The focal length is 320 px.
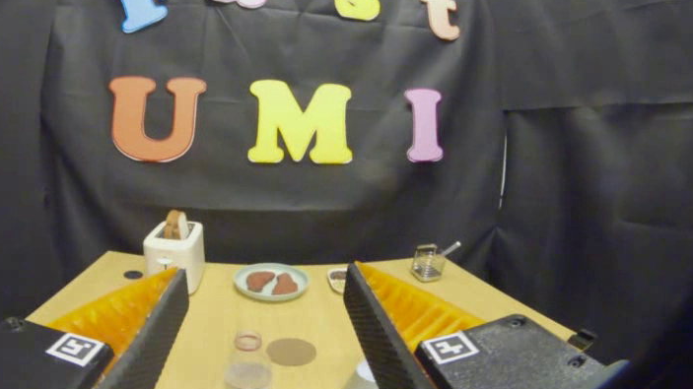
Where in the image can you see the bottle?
[246, 375]

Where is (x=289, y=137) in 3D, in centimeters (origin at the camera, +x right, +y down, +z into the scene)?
(-18.3, -21.1, 99.9)

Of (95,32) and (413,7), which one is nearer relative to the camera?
(95,32)

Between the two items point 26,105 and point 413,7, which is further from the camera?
point 413,7

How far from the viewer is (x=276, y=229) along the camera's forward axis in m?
1.040

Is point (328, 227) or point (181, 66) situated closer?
point (181, 66)

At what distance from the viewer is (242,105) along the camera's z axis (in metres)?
0.929

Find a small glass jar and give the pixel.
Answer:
[427,261]

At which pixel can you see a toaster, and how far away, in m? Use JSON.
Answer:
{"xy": [175, 253], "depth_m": 0.678}

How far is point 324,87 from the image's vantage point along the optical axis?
3.288 ft

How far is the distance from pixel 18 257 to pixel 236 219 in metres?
0.820

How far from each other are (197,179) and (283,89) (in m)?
0.442

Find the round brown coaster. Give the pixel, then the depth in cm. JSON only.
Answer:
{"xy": [292, 352], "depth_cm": 56.6}

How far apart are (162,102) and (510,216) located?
1.461m

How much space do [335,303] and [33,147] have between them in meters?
1.126

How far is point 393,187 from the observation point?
1.132 metres

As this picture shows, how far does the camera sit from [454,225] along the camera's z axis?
1.254 metres

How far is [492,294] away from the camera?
2.677 feet

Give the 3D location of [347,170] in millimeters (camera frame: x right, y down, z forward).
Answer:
(4, -90, 1075)

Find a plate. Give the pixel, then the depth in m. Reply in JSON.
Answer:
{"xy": [271, 283], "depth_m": 0.861}

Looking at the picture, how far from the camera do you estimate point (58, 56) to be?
63.4 cm

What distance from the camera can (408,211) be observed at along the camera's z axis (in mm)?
1174

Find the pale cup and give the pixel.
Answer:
(361, 383)
